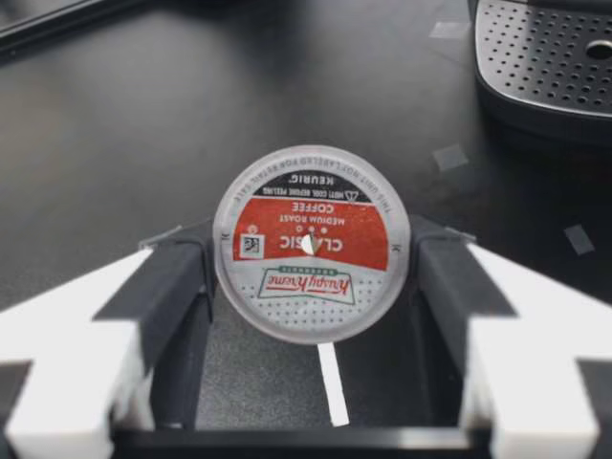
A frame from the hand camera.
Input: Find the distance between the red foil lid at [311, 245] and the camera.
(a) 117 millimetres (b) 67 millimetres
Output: a
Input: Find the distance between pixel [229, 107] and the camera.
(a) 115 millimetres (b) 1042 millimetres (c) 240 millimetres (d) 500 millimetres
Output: d
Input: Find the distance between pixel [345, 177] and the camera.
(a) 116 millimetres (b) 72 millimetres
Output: a
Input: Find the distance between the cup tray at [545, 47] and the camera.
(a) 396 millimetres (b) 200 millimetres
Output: a
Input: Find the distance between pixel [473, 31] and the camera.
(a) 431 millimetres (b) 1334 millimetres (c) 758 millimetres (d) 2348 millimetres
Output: a
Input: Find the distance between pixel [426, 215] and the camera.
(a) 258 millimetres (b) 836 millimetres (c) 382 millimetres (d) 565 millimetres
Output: c
